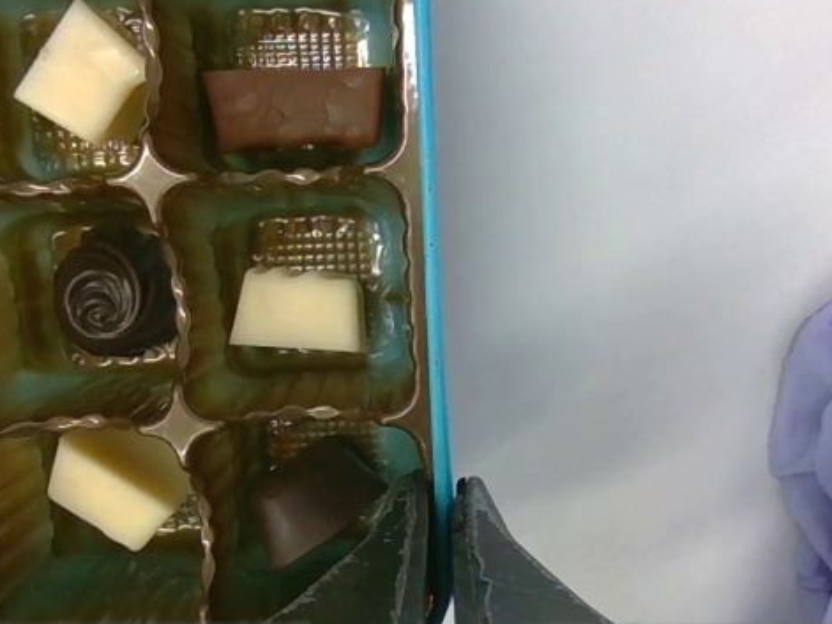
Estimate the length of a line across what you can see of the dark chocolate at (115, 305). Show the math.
Actual size ≈ 2.6 cm
Edge pixels: (115, 227), (115, 356)
Apparent size = 356 - 227 = 129 px
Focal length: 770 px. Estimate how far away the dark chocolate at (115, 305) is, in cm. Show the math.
Distance from the camera = focal length · actual size / apparent size = 770 · 2.6 / 129 = 15.5 cm
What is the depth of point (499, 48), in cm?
19.2
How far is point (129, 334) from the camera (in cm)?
15.3
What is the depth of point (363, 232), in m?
0.16
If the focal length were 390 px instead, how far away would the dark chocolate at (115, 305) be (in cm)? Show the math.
Distance from the camera = focal length · actual size / apparent size = 390 · 2.6 / 129 = 7.9 cm
